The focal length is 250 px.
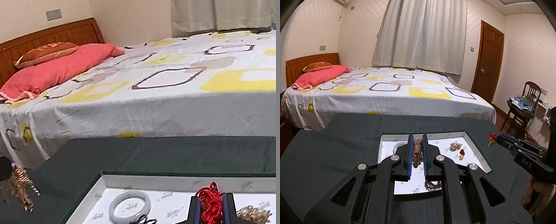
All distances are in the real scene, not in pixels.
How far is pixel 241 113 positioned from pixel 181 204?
266 millimetres

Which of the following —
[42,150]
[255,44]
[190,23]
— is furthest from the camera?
[190,23]

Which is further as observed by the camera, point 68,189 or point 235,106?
point 235,106

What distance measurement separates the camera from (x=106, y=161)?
0.56 m

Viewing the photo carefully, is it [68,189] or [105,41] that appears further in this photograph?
[105,41]

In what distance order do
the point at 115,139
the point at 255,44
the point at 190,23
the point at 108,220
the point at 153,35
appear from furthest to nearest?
the point at 153,35 → the point at 190,23 → the point at 255,44 → the point at 115,139 → the point at 108,220

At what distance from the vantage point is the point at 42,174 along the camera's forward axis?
0.56 meters

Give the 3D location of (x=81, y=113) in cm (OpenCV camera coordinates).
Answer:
(-18.4, 0.1, 78.8)

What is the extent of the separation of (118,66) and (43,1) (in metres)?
1.20

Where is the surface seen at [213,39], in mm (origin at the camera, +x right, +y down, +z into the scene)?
(457, -470, 1478)

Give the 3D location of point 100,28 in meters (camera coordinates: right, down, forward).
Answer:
(-0.420, -0.833, 2.401)

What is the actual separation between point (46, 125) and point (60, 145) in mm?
109

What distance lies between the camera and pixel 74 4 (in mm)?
2206

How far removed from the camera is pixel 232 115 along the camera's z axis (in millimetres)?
515

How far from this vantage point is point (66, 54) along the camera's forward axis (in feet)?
5.25

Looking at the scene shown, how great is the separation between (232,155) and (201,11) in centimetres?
164.5

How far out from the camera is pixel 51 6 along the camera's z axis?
78.01 inches

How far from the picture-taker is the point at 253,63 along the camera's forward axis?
72.9cm

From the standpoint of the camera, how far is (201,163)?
1.461 ft

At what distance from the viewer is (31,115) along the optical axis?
3.154 feet

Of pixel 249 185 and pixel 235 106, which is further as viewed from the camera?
pixel 235 106

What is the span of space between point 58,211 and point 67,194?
45mm

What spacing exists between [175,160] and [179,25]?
168.1cm
